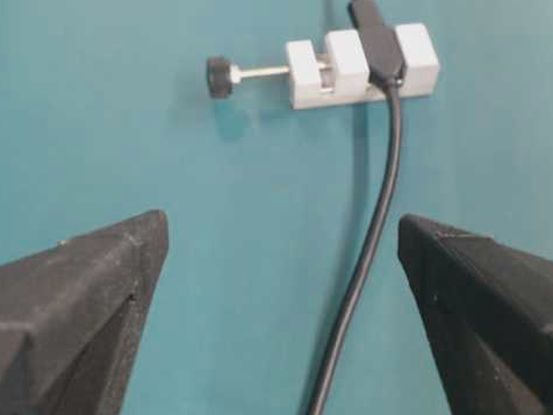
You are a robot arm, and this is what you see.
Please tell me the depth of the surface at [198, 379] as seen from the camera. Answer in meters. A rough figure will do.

approximately 0.28 m

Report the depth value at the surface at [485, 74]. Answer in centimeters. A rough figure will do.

approximately 35 cm

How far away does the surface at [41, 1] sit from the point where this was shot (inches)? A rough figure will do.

approximately 14 in

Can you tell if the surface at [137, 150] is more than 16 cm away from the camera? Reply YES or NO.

YES

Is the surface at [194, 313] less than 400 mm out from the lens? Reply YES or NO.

YES

